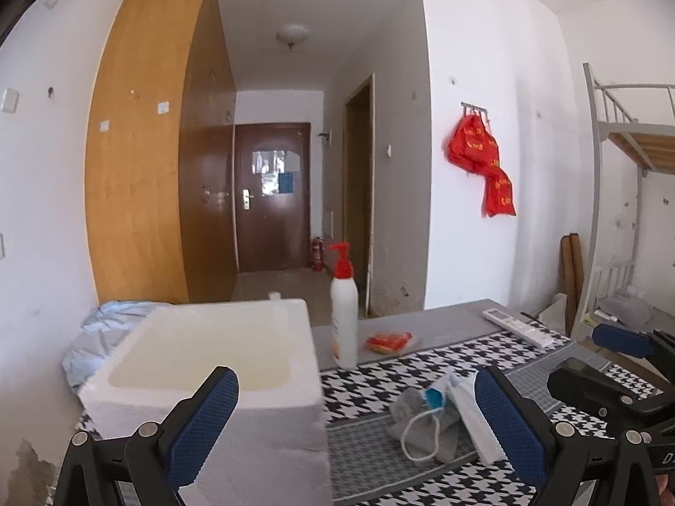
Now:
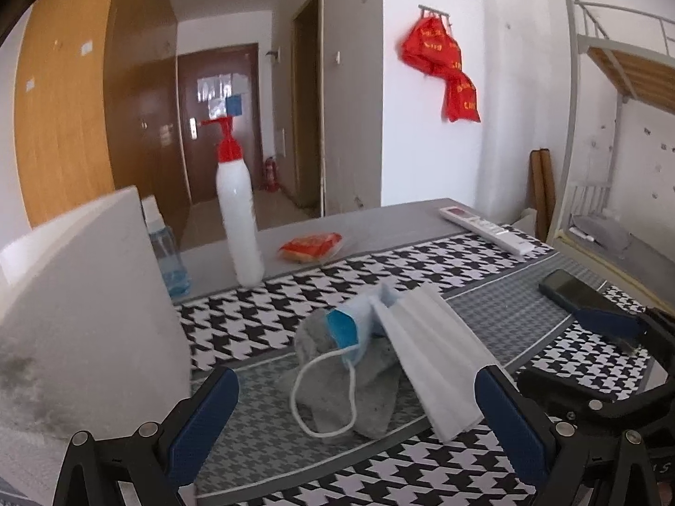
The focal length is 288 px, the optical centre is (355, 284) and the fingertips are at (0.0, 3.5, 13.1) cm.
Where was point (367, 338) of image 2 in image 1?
[444, 404]
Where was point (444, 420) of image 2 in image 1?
[487, 454]
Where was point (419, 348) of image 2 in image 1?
[473, 412]
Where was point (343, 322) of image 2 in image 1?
[434, 395]
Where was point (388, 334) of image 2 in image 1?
[454, 403]
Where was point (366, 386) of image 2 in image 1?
[441, 432]
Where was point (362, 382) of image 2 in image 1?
[440, 430]
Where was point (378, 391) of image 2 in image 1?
[447, 436]
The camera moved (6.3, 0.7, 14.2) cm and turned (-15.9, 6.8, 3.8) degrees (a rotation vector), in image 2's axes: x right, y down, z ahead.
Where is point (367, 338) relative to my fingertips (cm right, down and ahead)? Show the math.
In image 1: (444, 404)
Lens distortion: too large to triangulate
Depth by eye ≈ 18.6 cm
Right of the camera = (x − centre x) × depth / focal length = (367 − 355) × 18.6 / 288 = 0.8 cm
Down from the camera = (y − centre y) × depth / focal length = (338 − 284) × 18.6 / 288 = 3.5 cm
From the fingertips = (right, down, depth) − fingertips = (0.8, 3.5, 18.6) − (0.0, 3.5, 13.1) = (0.8, 0.0, 5.5) cm
Between the fingers? no
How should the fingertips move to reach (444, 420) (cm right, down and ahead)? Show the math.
In image 1: (487, 454)
Lens distortion: too large to triangulate
Depth by eye ≈ 17.2 cm
Right of the camera ≈ 6.0 cm
Down from the camera ≈ 9.2 cm
From the fingertips = (right, down, depth) − fingertips = (6.0, 9.2, 17.2) − (0.0, 3.5, 13.1) = (6.0, 5.7, 4.1) cm
Between the fingers? no
